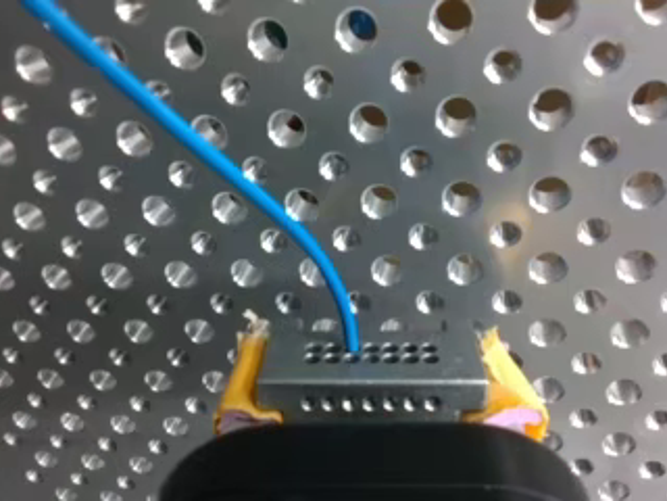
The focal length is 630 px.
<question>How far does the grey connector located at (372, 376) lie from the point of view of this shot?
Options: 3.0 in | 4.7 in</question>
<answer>4.7 in</answer>
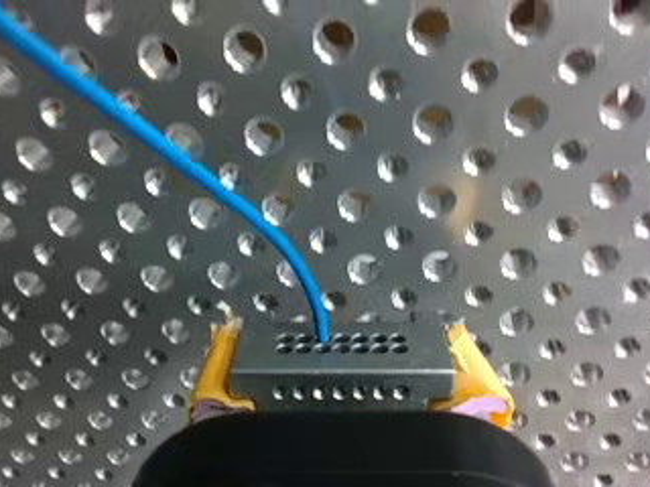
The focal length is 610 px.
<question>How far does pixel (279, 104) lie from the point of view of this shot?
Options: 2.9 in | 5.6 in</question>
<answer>5.6 in</answer>
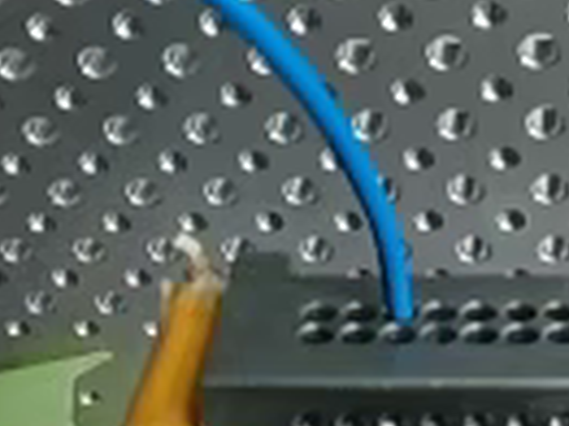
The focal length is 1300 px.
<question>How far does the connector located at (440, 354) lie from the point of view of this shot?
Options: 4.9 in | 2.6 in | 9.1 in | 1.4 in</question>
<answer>4.9 in</answer>
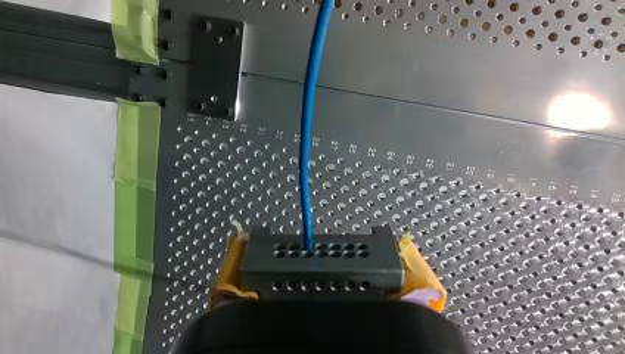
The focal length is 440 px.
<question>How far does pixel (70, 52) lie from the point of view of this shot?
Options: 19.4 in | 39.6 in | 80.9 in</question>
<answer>19.4 in</answer>
